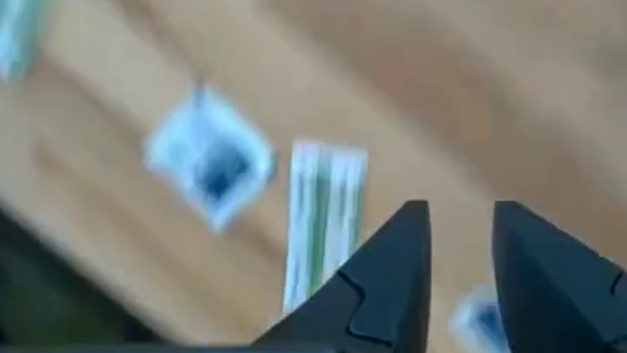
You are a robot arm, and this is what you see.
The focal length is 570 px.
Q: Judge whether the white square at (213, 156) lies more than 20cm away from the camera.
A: Yes
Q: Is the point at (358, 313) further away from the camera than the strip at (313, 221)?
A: No
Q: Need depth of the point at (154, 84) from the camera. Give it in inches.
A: 11.3in.
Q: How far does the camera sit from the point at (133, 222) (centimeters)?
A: About 33.0cm.
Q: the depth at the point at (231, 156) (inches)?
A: That's 11.4in.
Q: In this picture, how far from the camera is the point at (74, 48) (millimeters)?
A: Close to 293mm.
